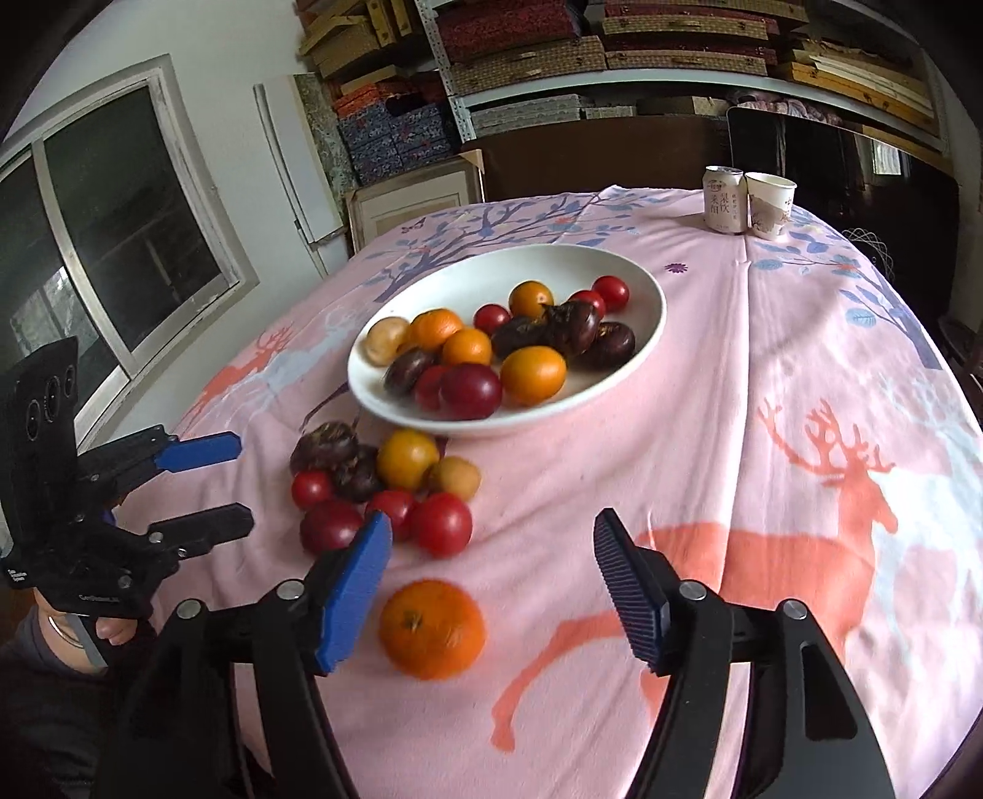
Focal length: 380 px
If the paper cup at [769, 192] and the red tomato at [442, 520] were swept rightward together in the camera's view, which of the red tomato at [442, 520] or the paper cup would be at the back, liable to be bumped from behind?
the red tomato
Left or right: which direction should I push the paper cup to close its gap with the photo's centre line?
left
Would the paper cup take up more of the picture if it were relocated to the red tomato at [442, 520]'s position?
yes
